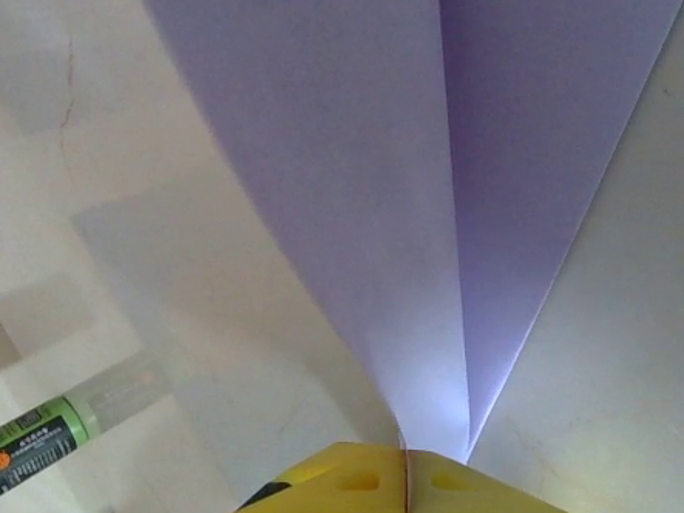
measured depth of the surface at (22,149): 33.8 centimetres
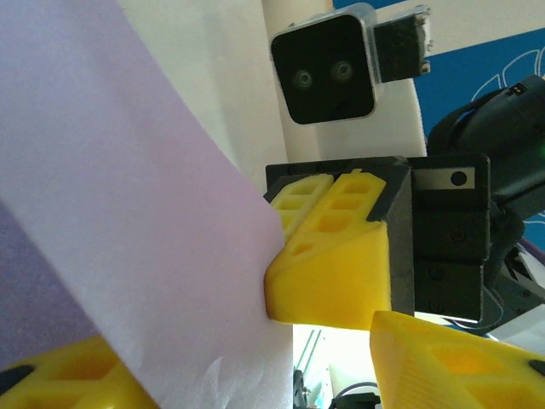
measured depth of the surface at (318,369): 70.9 centimetres
